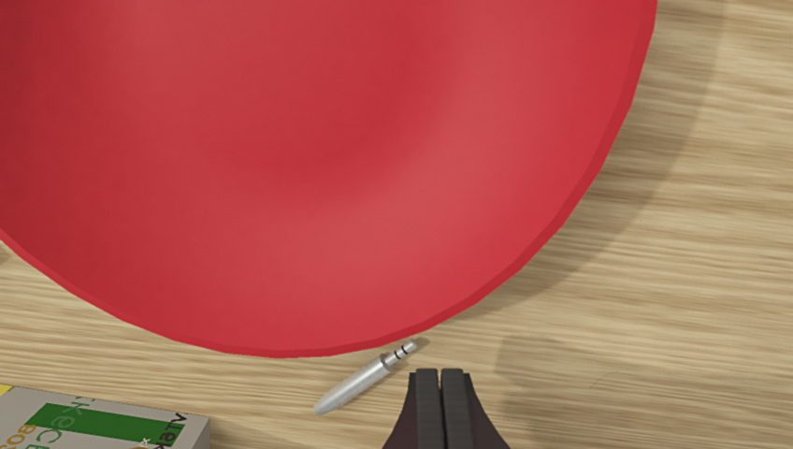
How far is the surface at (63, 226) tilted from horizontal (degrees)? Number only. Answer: 46
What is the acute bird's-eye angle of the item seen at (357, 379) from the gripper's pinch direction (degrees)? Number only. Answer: 42
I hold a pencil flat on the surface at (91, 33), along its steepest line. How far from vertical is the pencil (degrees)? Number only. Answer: 67
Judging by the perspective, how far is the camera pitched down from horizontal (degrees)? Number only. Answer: 67
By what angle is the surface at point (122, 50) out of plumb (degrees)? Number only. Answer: 90
